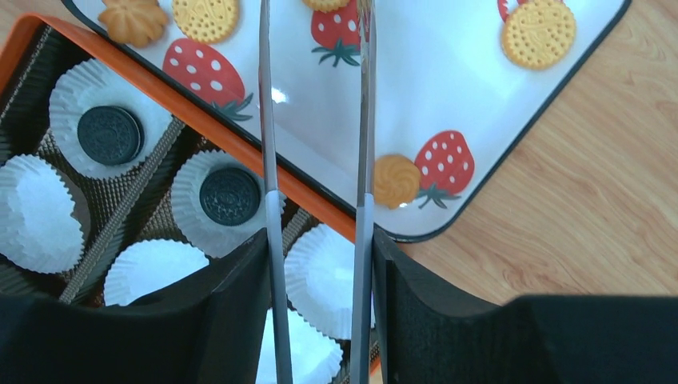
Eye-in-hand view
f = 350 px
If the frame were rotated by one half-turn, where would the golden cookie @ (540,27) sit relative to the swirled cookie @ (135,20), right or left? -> Left
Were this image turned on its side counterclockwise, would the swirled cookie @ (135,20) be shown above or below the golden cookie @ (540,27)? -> Below
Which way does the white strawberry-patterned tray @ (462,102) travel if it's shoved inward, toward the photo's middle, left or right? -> Left
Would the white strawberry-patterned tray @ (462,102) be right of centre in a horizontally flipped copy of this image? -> No
